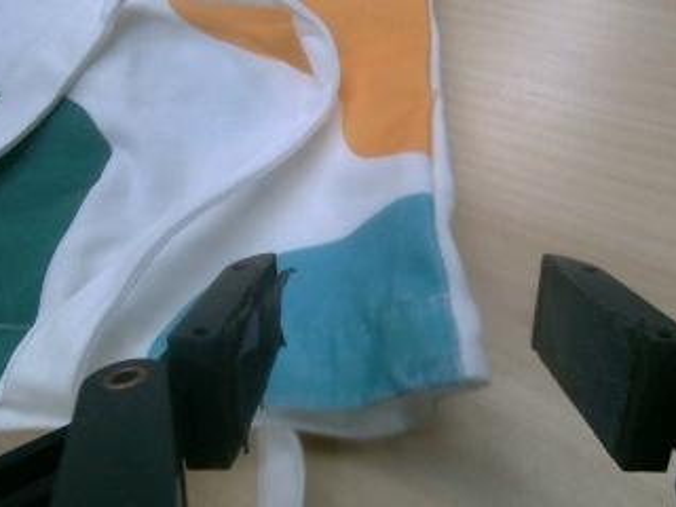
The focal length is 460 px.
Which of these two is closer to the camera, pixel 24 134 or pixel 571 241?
pixel 571 241

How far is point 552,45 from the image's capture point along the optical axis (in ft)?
0.778

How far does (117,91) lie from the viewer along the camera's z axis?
0.218 meters

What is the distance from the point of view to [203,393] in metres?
0.069

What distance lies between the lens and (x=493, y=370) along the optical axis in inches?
5.91

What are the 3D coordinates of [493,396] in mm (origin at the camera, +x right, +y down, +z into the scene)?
(51, 46, 146)

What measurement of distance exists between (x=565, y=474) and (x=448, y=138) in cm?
14.3

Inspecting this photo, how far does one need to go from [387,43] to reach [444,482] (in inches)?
7.74

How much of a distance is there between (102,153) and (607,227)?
21.1 centimetres

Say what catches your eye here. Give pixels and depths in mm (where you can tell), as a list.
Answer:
- counter (639, 138): 196 mm
- tote bag (372, 307)

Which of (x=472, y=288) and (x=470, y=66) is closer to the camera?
(x=472, y=288)

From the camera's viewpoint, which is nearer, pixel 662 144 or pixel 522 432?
pixel 522 432

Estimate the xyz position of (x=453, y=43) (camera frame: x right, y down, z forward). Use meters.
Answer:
(0.063, -0.115, 0.248)

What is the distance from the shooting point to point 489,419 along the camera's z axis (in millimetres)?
143

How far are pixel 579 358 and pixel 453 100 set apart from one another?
0.171 m

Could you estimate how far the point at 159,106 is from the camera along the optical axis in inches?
8.38

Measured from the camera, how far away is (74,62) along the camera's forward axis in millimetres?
231

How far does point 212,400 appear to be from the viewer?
0.227 ft
